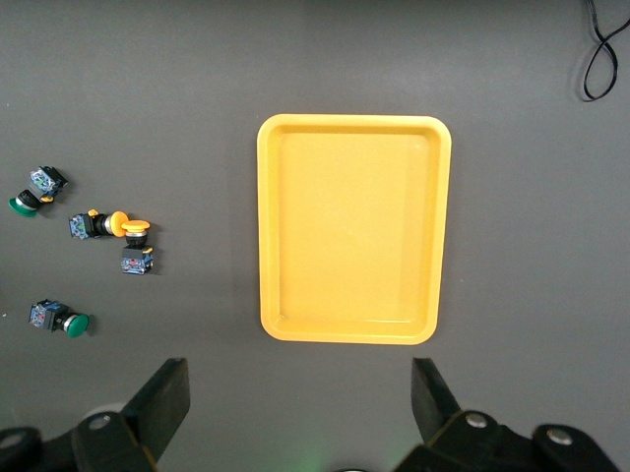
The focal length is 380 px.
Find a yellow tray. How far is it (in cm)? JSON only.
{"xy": [354, 226], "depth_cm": 57.1}
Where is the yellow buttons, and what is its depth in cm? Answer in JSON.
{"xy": [98, 223], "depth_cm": 57.0}
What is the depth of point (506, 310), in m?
0.586
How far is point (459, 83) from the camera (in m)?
0.522
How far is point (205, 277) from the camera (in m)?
0.604
